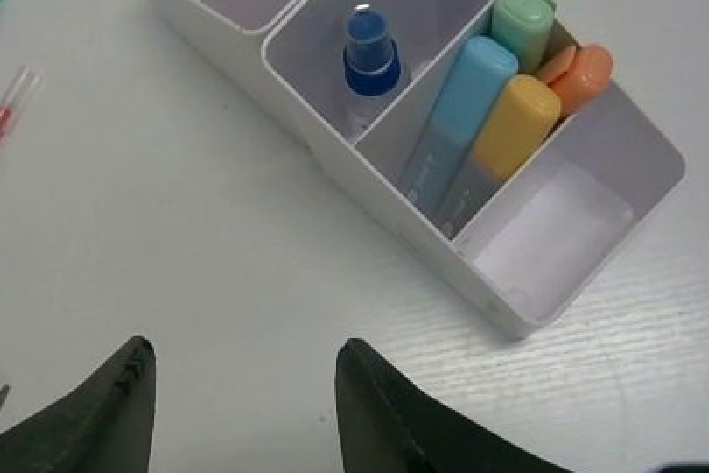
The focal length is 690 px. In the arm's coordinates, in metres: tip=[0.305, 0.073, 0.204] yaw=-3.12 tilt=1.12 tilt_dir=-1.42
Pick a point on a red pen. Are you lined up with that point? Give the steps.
Red pen: at (21, 88)
Spot straight below the gripper: (362, 399)
Offset right in the picture ≈ -0.211 m
Offset up in the picture ≈ 0.202 m
Picture right, in the arm's axes = (cos(yaw), sin(yaw)) = (cos(-3.12), sin(-3.12)) = (-1.000, -0.022)
Picture up, in the arm's axes = (-sin(yaw), cos(yaw)) = (0.022, -1.000)
Move = offset right × picture right + offset up × picture up = -0.211 × (-1.000, -0.022) + 0.202 × (0.022, -1.000) = (0.215, -0.197) m
New position = tip + move = (0.305, 0.073) + (0.215, -0.197) = (0.520, -0.124) m
Distance to move = √(0.215² + (-0.197)²) = 0.292 m
Lined up (within 0.02 m)? 0.292 ≥ 0.02, so no
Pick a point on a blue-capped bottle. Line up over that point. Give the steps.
Blue-capped bottle: at (375, 74)
Spot straight below the gripper: (362, 399)
Offset right in the picture ≈ 0.024 m
Offset up in the picture ≈ 0.123 m
Picture right, in the arm's axes = (cos(yaw), sin(yaw)) = (cos(-3.12), sin(-3.12)) = (-1.000, -0.022)
Picture up, in the arm's axes = (-sin(yaw), cos(yaw)) = (0.022, -1.000)
Move = offset right × picture right + offset up × picture up = 0.024 × (-1.000, -0.022) + 0.123 × (0.022, -1.000) = (-0.021, -0.124) m
New position = tip + move = (0.305, 0.073) + (-0.021, -0.124) = (0.284, -0.051) m
Distance to move = √((-0.021)² + (-0.124)²) = 0.126 m
Lined up before moving (within 0.02 m)? 0.126 ≥ 0.02, so no
